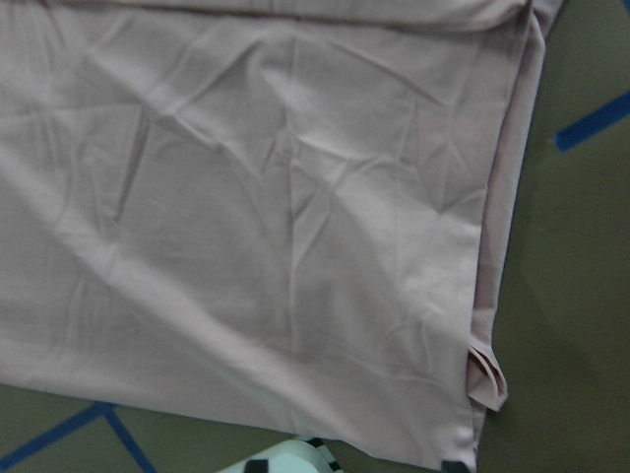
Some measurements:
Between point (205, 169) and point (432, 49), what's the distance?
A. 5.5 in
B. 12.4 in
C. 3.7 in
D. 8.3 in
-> A. 5.5 in
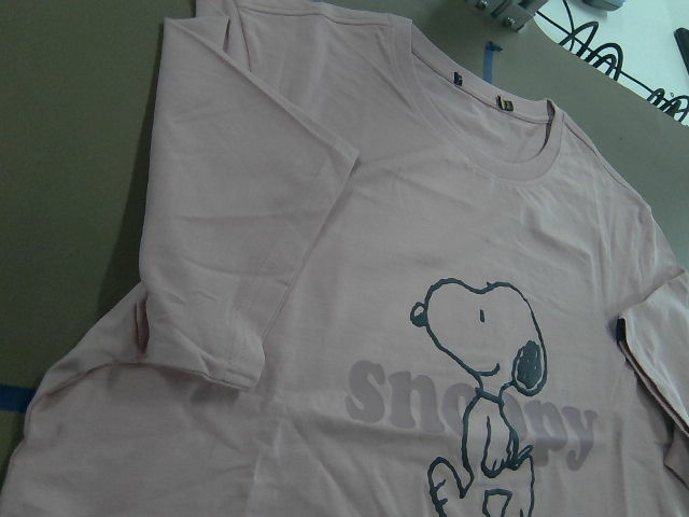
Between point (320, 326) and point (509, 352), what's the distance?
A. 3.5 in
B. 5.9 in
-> B. 5.9 in
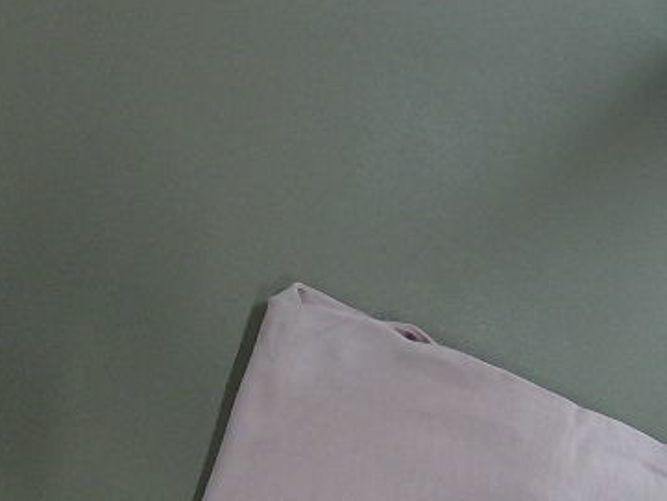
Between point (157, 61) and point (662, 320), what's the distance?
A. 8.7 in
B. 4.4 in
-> A. 8.7 in
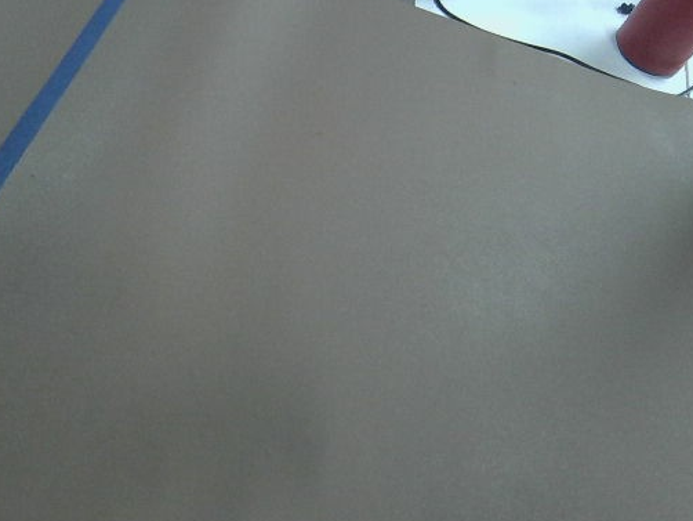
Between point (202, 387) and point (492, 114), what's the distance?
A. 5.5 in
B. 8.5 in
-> B. 8.5 in
